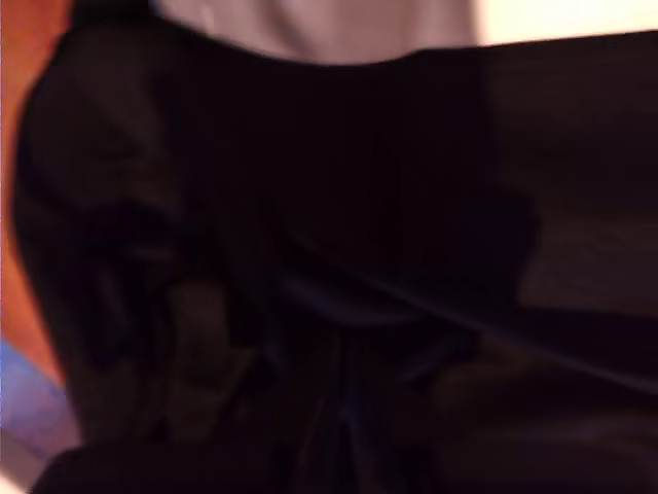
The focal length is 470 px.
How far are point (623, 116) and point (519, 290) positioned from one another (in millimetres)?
56

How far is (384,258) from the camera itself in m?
0.157

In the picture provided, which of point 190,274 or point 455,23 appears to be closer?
point 455,23

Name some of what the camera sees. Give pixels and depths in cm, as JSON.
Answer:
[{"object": "shorts", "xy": [339, 258], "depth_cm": 16.3}]

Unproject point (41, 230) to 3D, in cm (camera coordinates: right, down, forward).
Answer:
(-13.2, -0.8, 21.2)

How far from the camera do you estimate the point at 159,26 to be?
16.0cm

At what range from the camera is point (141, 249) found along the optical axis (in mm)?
195

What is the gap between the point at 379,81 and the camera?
0.142 meters

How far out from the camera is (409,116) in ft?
0.465

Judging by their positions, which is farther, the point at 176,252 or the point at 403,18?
the point at 176,252

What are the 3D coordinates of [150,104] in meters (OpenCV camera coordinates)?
(-0.066, -0.051, 0.169)

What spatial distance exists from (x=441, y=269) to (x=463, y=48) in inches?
2.59

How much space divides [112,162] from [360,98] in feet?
0.340

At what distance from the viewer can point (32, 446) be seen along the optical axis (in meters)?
0.284

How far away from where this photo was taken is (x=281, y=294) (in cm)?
17.7

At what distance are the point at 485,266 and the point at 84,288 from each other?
17.7 centimetres

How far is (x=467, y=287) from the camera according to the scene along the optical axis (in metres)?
0.150
